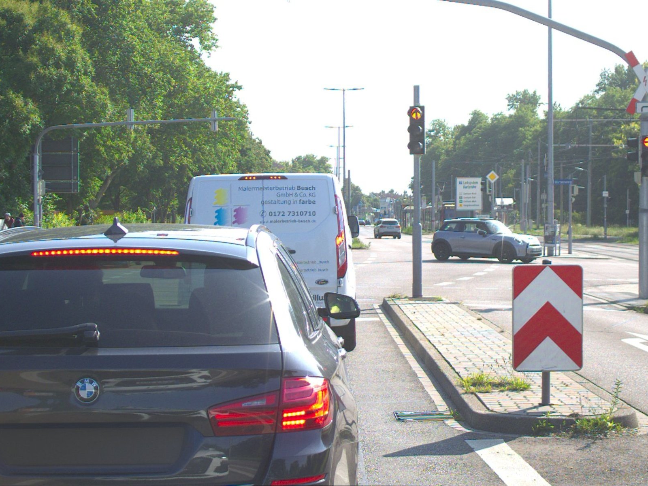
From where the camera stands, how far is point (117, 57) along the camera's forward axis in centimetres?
6660

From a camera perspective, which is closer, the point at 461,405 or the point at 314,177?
the point at 461,405

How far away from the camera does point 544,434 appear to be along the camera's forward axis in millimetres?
9552

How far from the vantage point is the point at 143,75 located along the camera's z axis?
66.6 metres

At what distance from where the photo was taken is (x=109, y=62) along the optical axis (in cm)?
6596

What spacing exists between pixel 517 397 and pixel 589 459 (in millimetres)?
1251

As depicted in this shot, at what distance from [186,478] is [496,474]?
407cm

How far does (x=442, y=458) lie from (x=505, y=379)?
2905 mm

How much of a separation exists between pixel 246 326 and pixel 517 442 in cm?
487

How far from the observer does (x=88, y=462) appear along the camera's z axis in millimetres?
4509

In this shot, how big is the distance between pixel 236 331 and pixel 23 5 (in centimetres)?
5620

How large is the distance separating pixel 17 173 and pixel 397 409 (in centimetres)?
5263

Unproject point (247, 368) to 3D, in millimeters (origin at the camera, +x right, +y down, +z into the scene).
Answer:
(-258, 420, 4660)

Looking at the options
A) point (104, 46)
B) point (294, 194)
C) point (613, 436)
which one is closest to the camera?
point (613, 436)

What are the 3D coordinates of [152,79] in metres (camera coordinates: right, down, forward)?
(-8.21, -7.76, 66.44)

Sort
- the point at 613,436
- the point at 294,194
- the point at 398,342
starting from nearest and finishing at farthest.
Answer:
the point at 613,436 → the point at 294,194 → the point at 398,342

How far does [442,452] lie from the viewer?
892 centimetres

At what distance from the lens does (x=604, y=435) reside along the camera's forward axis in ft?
30.7

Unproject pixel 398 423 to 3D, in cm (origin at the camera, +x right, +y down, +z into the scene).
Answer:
(55, 133, 1028)

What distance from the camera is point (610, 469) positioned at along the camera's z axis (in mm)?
8522

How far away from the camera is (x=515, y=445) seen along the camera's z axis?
9440 millimetres

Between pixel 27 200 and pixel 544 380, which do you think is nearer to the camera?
pixel 544 380

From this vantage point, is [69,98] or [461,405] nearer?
[461,405]
